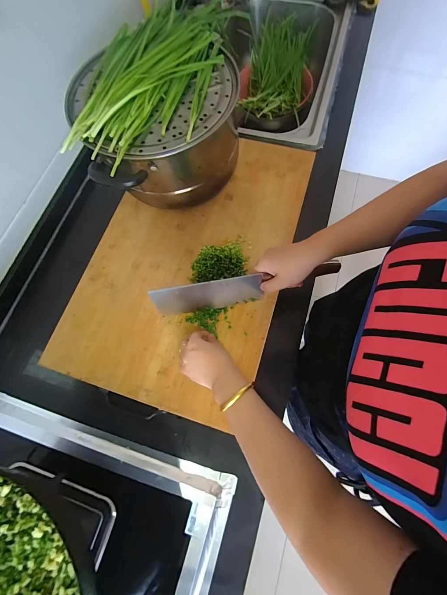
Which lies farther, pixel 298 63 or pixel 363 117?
pixel 363 117

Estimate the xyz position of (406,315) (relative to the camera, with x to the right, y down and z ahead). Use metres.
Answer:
(0.138, 0.013, 0.187)

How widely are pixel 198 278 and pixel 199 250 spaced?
0.064 meters

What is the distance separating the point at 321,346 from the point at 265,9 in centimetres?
106.0

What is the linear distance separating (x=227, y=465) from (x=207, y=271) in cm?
33.3

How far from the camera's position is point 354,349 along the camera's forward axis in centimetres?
22.7

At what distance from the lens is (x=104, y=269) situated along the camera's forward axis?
0.554 meters

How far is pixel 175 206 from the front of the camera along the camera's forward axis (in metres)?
0.533

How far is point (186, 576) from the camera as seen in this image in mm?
548

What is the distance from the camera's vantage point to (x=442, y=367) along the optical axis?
158 mm

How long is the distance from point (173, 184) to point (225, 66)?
21.4 centimetres

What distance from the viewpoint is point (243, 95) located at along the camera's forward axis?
2.802 ft

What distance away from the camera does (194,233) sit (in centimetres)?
54.7

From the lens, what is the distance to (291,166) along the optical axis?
0.566 m

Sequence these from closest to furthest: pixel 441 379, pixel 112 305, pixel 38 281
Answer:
1. pixel 441 379
2. pixel 112 305
3. pixel 38 281

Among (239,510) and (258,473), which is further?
(239,510)

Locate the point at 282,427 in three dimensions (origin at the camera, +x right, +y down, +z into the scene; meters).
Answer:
(0.076, 0.164, 0.336)

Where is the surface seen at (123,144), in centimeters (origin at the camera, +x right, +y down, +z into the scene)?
(-14.9, -23.2, 39.8)

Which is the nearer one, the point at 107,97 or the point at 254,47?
the point at 107,97

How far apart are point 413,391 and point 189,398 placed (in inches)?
14.35

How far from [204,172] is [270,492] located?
0.471 metres

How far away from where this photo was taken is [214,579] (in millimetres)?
418

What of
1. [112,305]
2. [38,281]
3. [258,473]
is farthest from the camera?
[38,281]
